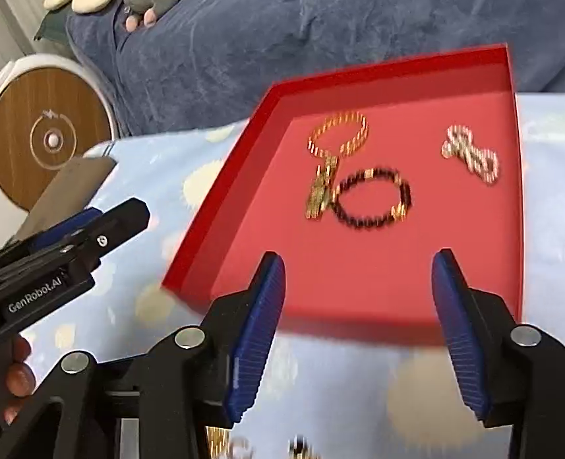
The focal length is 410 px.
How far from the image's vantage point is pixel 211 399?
0.073m

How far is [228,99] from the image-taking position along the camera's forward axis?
1.001m

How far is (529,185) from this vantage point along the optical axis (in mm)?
244

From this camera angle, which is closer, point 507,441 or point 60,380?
point 60,380

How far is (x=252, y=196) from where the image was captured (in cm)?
37.8

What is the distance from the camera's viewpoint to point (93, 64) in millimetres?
1145

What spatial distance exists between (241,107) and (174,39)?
26.5cm

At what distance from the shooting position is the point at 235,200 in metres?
0.359

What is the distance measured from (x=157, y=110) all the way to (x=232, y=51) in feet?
1.239

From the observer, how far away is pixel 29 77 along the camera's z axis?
96.6cm

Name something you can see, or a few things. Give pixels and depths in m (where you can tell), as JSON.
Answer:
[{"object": "red tray", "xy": [218, 214], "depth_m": 0.342}, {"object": "gold watch", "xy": [320, 192], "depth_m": 0.336}, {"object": "gold bangle", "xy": [338, 132]}, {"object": "dark bead bracelet", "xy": [373, 198]}]

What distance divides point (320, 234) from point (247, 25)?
694 millimetres

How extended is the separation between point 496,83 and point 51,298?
355 millimetres

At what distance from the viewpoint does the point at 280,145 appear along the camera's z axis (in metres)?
0.410

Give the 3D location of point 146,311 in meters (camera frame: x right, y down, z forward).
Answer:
(-0.125, 0.078, 0.354)

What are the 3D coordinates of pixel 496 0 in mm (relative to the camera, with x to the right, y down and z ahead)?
(359, -385, 540)

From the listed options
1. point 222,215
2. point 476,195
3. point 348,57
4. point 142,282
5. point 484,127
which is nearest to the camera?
point 476,195

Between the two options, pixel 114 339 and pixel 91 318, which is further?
pixel 91 318
